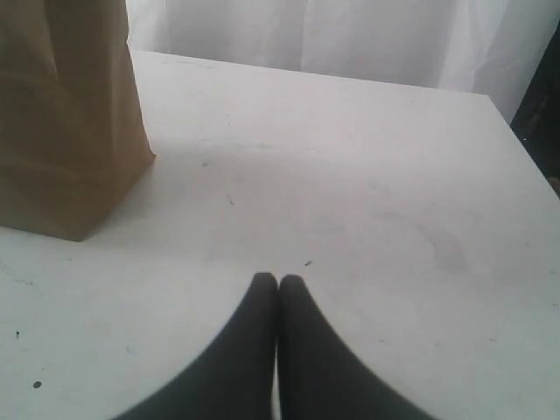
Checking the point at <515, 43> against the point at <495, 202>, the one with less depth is the point at <495, 202>.
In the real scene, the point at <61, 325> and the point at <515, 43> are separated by sixty-nine centimetres, point to point.
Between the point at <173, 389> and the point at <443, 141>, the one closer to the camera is the point at <173, 389>.
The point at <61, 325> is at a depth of twenty-eight centimetres.
